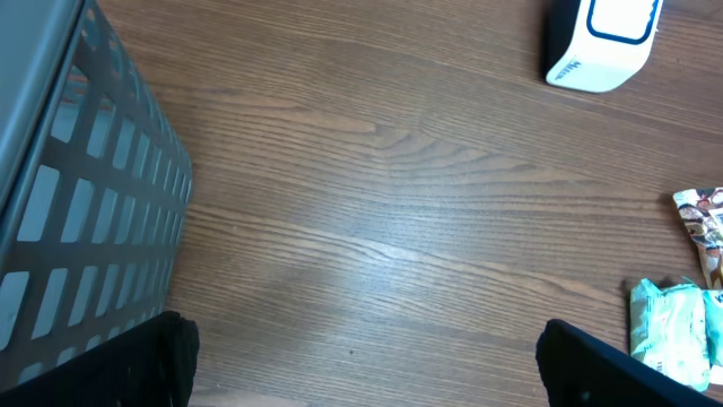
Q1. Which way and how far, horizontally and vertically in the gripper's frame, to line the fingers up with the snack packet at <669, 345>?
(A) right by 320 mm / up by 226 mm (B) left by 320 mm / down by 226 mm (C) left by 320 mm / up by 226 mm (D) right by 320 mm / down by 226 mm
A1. (D)

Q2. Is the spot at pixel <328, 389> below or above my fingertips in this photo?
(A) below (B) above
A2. (A)

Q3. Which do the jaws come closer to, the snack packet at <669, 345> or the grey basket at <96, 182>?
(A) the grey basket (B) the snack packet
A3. (A)

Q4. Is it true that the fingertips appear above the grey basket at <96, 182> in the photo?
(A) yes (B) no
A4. (B)

